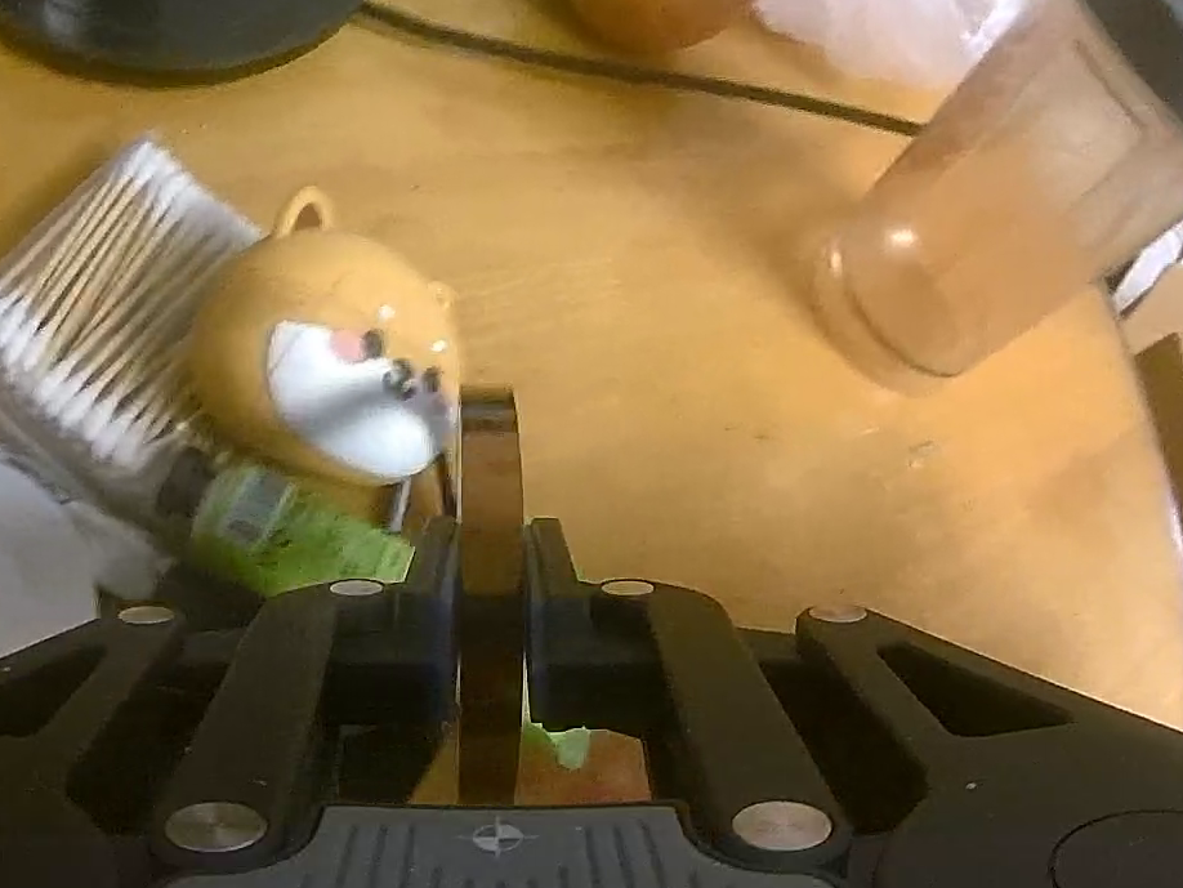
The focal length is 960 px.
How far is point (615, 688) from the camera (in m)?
0.09
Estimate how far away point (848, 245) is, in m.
0.32
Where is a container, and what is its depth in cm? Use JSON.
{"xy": [1144, 83], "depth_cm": 19.6}
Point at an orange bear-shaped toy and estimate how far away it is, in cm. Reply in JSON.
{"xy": [321, 344], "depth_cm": 19.1}
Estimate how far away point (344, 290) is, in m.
0.20
